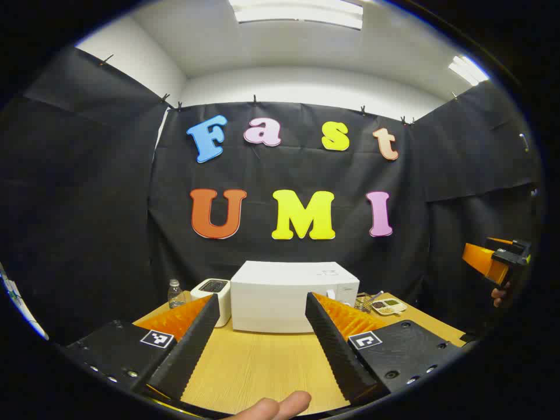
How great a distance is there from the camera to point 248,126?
1.019m

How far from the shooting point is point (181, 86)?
1.027 meters

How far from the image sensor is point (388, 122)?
1.088 m

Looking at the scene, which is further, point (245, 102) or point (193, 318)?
point (245, 102)

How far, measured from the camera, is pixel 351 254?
36.97 inches

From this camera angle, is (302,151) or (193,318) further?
(302,151)

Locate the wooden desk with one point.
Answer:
(259, 364)

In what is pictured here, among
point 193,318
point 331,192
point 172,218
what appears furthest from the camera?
point 331,192

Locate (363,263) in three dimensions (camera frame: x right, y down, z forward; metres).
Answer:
(0.473, 0.337, 0.939)

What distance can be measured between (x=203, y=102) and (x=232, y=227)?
102.7cm

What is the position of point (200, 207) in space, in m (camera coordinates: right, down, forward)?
(-0.416, -0.017, 0.912)

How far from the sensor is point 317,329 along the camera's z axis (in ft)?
0.347

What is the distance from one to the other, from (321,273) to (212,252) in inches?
22.72

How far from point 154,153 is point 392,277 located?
1677 mm

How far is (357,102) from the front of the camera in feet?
3.721

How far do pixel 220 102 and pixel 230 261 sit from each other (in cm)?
116.6

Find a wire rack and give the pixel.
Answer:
[364,304]

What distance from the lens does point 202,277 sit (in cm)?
86.2

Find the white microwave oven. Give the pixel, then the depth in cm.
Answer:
(293, 295), 48.2 cm

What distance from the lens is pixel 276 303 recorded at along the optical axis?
0.478 m
